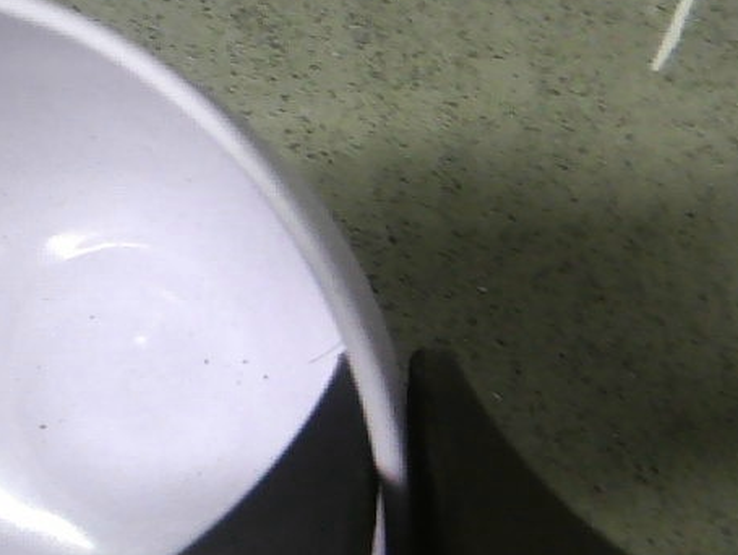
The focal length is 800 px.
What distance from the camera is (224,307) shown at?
0.501 feet

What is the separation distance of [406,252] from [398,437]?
0.702 ft

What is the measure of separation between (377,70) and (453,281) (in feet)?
0.31

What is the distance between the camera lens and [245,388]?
0.15 metres

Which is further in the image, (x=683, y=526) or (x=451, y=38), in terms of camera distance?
(x=451, y=38)

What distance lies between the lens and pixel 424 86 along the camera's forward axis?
32.4cm

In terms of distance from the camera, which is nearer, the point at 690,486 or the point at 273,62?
the point at 690,486

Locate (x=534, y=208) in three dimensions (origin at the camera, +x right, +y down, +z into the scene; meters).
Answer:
(0.064, -0.027, 0.309)

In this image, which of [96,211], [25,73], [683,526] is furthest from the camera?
[683,526]

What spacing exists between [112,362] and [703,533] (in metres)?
0.21

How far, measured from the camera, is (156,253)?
0.509 feet

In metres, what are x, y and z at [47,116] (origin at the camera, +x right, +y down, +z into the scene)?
(-0.056, -0.028, 0.142)

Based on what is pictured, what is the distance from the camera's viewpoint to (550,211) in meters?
0.31

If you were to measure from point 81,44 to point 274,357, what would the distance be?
0.205 ft

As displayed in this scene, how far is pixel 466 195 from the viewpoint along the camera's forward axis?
0.31 meters

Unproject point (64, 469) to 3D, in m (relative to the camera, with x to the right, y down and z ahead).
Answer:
(-0.060, 0.037, 0.165)

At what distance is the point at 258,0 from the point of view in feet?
1.11

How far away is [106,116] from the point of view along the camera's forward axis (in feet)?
0.46

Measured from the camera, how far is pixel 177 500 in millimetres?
160

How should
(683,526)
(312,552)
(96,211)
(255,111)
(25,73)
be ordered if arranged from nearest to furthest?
(312,552) → (25,73) → (96,211) → (683,526) → (255,111)

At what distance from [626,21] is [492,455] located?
0.28m

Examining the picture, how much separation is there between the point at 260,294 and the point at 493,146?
0.19m

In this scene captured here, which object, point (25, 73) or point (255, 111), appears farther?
point (255, 111)
